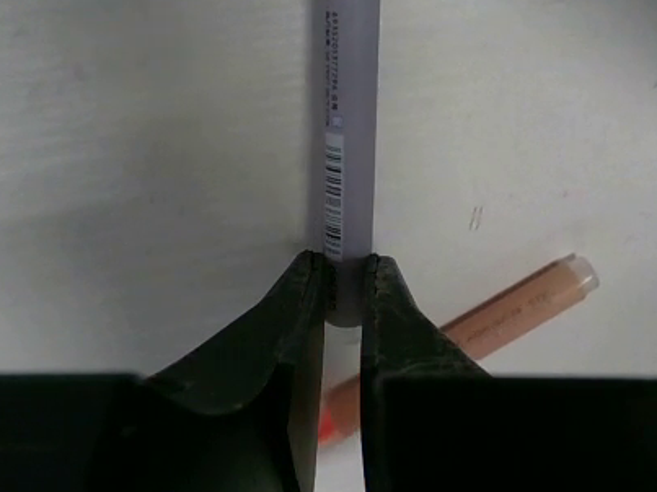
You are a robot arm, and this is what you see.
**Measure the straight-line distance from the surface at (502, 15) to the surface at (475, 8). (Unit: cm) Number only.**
0.7

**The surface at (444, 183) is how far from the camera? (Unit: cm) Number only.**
15.5

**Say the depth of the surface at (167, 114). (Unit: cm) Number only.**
13.0

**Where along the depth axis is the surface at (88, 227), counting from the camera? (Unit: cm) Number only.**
13.8

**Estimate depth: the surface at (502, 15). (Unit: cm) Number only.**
13.7

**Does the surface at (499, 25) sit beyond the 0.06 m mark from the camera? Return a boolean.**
true

